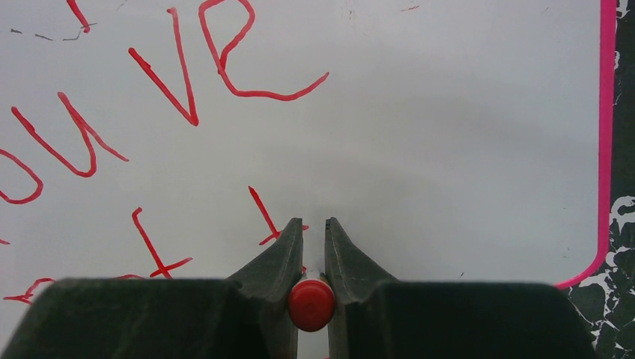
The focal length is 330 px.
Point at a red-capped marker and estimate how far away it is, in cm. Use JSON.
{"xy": [311, 297], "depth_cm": 8.2}
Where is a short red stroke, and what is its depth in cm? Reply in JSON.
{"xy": [82, 125], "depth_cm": 14.5}
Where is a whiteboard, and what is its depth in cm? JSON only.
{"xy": [437, 143], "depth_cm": 14.9}
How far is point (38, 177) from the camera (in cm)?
15.7
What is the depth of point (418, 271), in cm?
19.0
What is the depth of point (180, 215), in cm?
17.1
